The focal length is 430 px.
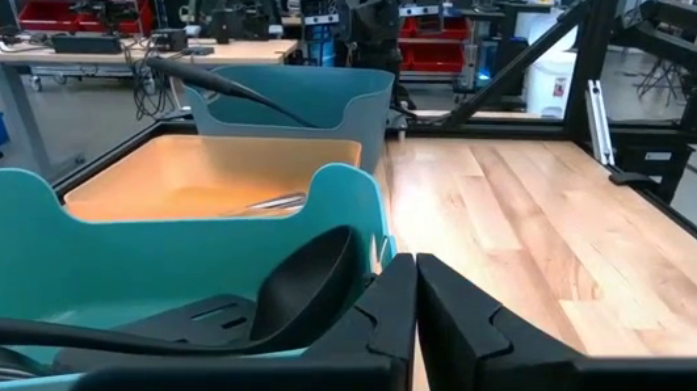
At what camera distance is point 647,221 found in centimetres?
48.1

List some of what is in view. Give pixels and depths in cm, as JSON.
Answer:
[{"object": "ladle", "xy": [310, 284], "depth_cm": 27.6}]

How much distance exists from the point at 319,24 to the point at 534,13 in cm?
353.7

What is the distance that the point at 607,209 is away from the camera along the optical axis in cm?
51.1

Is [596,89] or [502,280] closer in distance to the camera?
[502,280]

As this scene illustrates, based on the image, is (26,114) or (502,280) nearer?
(502,280)

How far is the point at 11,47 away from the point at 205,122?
229.5 cm

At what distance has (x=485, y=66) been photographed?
3832mm

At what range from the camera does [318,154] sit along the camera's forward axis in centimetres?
50.2

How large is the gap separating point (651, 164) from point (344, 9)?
62.6 centimetres

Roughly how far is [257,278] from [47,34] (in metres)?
2.841

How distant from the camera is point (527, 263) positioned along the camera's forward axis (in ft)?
1.350

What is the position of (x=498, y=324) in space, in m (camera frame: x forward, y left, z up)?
(0.065, -0.024, -0.020)

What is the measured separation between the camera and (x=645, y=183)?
1.856 ft

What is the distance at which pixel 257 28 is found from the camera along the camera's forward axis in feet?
8.832

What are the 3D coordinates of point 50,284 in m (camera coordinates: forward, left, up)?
(0.327, 0.220, -0.066)

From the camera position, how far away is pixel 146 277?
1.117 ft
